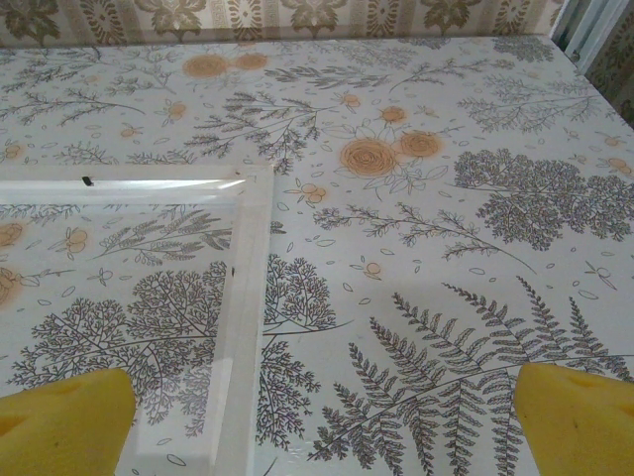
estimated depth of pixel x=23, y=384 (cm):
18
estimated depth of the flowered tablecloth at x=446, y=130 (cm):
30
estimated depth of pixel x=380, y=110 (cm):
31
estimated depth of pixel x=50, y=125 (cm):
29
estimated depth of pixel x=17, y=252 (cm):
22
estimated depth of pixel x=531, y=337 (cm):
20
